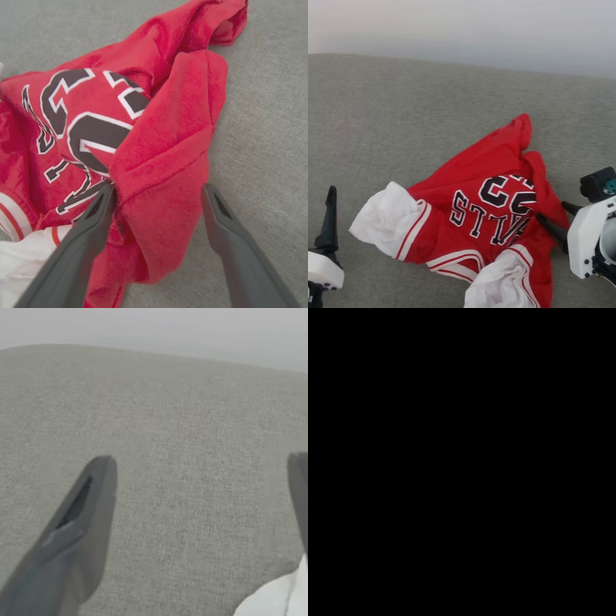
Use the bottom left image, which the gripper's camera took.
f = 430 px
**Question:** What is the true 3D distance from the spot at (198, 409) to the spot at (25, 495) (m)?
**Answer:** That's roughly 0.164 meters.

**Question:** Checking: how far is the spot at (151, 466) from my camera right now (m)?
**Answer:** Looks like 0.321 meters.

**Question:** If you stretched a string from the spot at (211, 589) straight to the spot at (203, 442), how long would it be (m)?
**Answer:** They're about 0.133 meters apart.

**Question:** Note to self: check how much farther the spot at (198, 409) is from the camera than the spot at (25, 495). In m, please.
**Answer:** Close to 0.078 meters.

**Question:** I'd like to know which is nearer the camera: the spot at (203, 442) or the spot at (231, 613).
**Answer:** The spot at (231, 613) is the nearer one.

